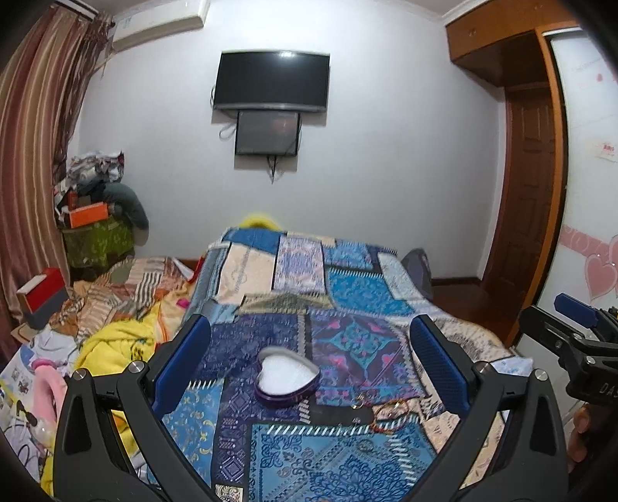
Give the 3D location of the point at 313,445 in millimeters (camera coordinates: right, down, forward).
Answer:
(5, 239, 220)

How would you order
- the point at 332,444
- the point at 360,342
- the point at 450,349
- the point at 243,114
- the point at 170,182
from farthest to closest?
the point at 170,182 > the point at 243,114 > the point at 360,342 > the point at 332,444 > the point at 450,349

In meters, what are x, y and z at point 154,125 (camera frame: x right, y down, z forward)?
(-1.081, -0.875, 1.235)

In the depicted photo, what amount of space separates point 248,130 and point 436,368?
1.508 metres

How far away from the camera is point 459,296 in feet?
5.819

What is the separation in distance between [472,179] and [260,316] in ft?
6.683

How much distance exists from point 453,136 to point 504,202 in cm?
76.9

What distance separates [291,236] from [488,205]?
1.936 metres

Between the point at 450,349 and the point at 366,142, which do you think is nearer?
the point at 450,349

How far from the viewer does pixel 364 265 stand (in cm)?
87.0

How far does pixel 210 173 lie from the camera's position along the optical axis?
1.419m

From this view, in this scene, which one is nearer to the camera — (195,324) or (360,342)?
(195,324)

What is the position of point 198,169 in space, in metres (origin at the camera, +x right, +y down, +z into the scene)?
(-0.735, -0.541, 1.399)

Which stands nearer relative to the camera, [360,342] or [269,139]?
[360,342]

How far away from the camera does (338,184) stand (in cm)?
154.5

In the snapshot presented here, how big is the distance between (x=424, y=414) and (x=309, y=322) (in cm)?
27.5

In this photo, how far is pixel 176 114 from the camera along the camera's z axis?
4.071 feet

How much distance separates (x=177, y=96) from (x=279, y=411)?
1.796 meters

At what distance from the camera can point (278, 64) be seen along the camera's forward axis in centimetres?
116.2

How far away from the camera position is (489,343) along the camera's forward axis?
0.377 meters

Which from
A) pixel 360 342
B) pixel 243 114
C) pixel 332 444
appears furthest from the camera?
pixel 243 114

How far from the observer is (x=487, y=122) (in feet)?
4.786

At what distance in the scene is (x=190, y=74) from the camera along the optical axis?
1149 millimetres
